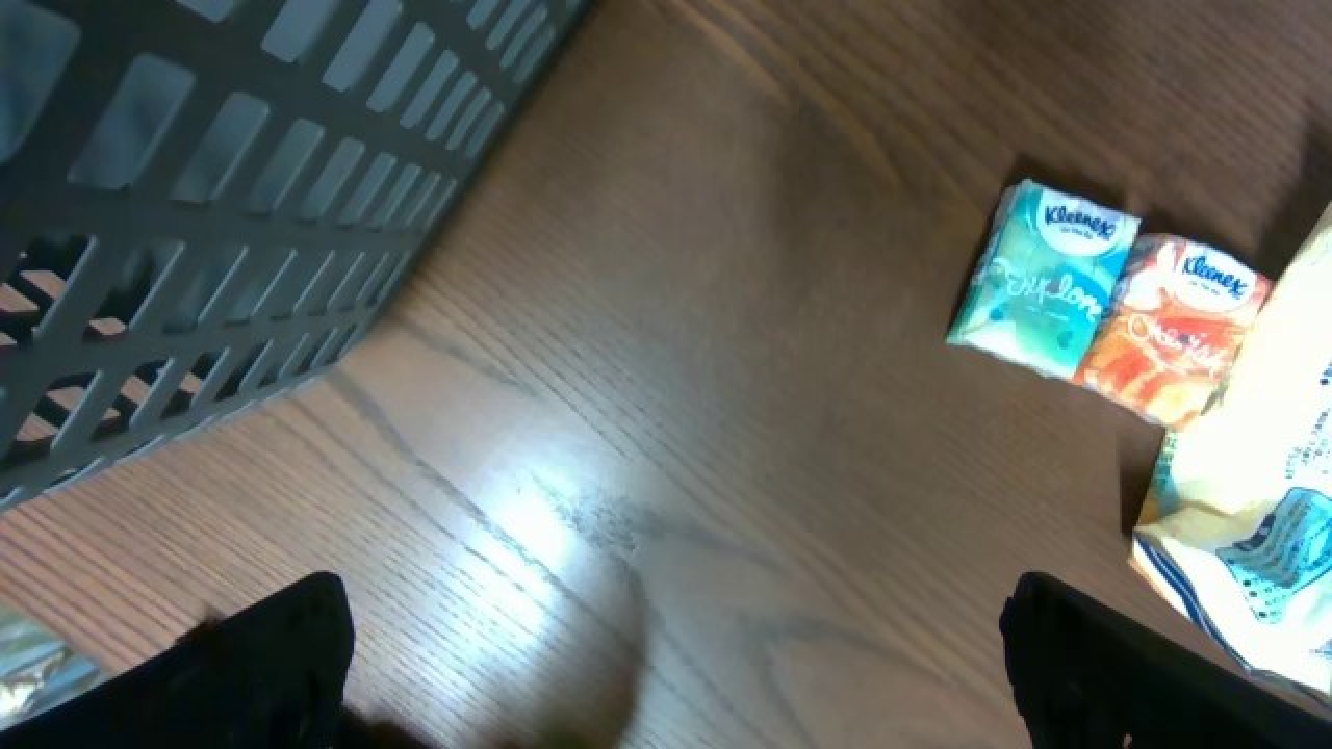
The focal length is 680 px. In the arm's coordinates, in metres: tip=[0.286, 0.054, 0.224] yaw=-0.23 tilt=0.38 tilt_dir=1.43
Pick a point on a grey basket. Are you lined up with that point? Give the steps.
Grey basket: at (246, 138)
Spot straight below the gripper: (685, 409)
Gap right in the image ≈ -0.098 m
Gap up in the image ≈ 0.082 m
Image right, in the arm's axes = (cos(yaw), sin(yaw)) = (cos(-0.23), sin(-0.23)) = (0.974, -0.228)
Image up, in the arm's axes = (-sin(yaw), cos(yaw)) = (0.228, 0.974)
Move = gap right * image right + gap up * image up = -0.098 * (0.974, -0.228) + 0.082 * (0.228, 0.974) = (-0.077, 0.102) m
Goal = tip + move = (0.286, 0.054) + (-0.077, 0.102) = (0.209, 0.156) m
Length of the move = sqrt((-0.077)^2 + 0.102^2) = 0.128 m
Lined up (within 0.02 m)? 0.128 >= 0.02, so no
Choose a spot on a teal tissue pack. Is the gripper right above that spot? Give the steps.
Teal tissue pack: at (1062, 240)
Spot straight below the gripper: (685, 409)
Gap right in the image ≈ 0.157 m
Gap up in the image ≈ 0.078 m
Image right, in the arm's axes = (cos(yaw), sin(yaw)) = (cos(-0.23), sin(-0.23)) = (0.974, -0.228)
Image up, in the arm's axes = (-sin(yaw), cos(yaw)) = (0.228, 0.974)
Move = gap right * image right + gap up * image up = 0.157 * (0.974, -0.228) + 0.078 * (0.228, 0.974) = (0.171, 0.040) m
Goal = tip + move = (0.286, 0.054) + (0.171, 0.040) = (0.457, 0.094) m
Length of the move = sqrt(0.171^2 + 0.040^2) = 0.176 m
Lined up (within 0.02 m)? 0.176 >= 0.02, so no
